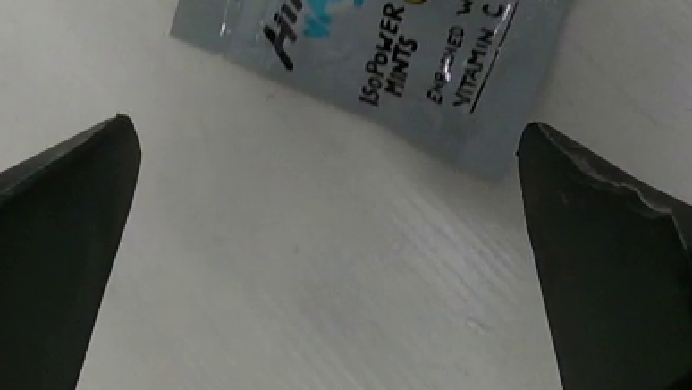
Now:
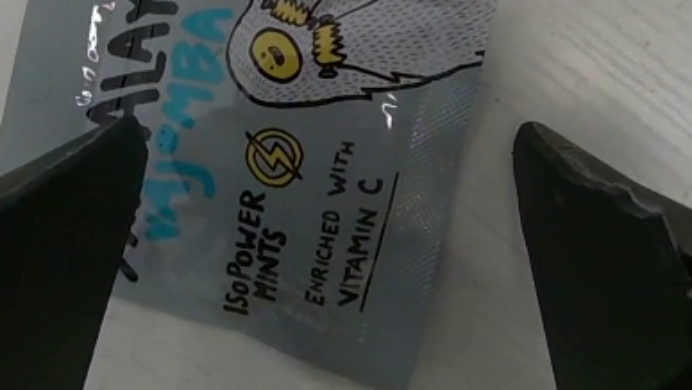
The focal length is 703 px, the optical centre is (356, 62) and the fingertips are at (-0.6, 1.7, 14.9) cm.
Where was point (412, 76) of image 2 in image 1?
out of view
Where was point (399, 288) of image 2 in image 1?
[505, 99]
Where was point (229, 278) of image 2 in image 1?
[367, 74]
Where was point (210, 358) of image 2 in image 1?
[343, 138]
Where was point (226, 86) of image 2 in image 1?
out of view
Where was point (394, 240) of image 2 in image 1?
[506, 58]
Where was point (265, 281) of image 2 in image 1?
[396, 79]
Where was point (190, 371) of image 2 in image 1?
[326, 147]
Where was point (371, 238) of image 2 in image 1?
[487, 54]
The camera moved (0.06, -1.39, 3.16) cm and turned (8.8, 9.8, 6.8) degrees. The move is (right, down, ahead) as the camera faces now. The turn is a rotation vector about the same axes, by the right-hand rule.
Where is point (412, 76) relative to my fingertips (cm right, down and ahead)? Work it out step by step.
In image 1: out of view, so can't triangulate
Depth by eye ≈ 15.2 cm
Right of the camera = (x - centre x) * depth / focal length = (412 - 356) * 15.2 / 703 = 1.2 cm
Down from the camera = (y - centre y) * depth / focal length = (76 - 62) * 15.2 / 703 = 0.3 cm
Offset = (right, down, depth) - fingertips = (1.2, 0.3, 15.2) - (-0.6, 1.7, 14.9) = (1.8, -1.4, 0.3) cm
Between the fingers? maybe
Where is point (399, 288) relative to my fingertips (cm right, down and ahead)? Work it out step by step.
In image 1: (505, 99)
Lens distortion: small
Without the rotation = (505, 99) rotated by (-8.8, -9.8, -6.8) degrees = (394, 196)
Disparity in y = 196 - 288 = -92 px
Pixels from centre = 196 - 62 = 134 px
Depth = (focal length * move down - pixels from centre * move ahead) / disparity = (703 * (-1.39) - 134 * 3.16) / (-92) = (-977.17 - 423.44) / (-92) = -1400.61 / (-92) = 15.2 cm
Right of the camera = (x - centre x) * depth / focal length = (399 - 356) * 15.2 / 703 = 0.9 cm
Down from the camera = (y - centre y) * depth / focal length = (288 - 62) * 15.2 / 703 = 4.9 cm
Offset = (right, down, depth) - fingertips = (0.9, 4.9, 15.2) - (-0.6, 1.7, 14.9) = (1.5, 3.2, 0.3) cm
Between the fingers? no
